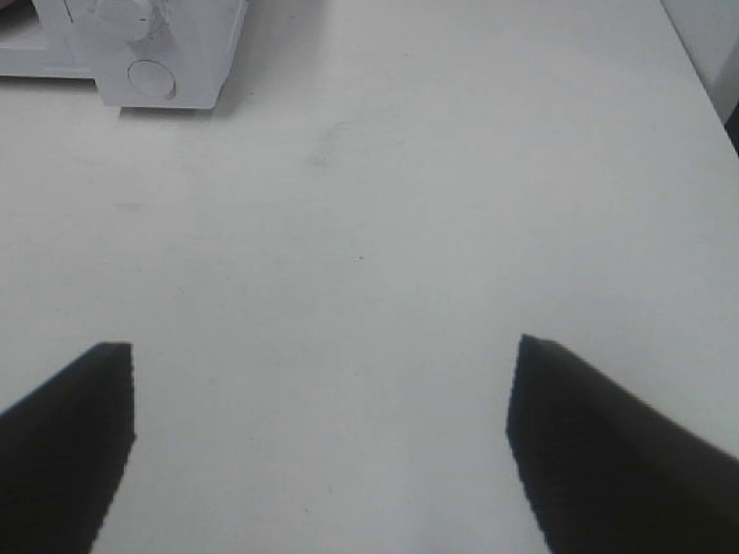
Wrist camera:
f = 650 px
- What translation, sideways and vertical only, points the jaws at the microwave at 134,12?
- Roughly 12 centimetres left and 4 centimetres up.
- How far into the scene is the microwave at 134,12, counting from the camera?
- 44 centimetres from the camera.
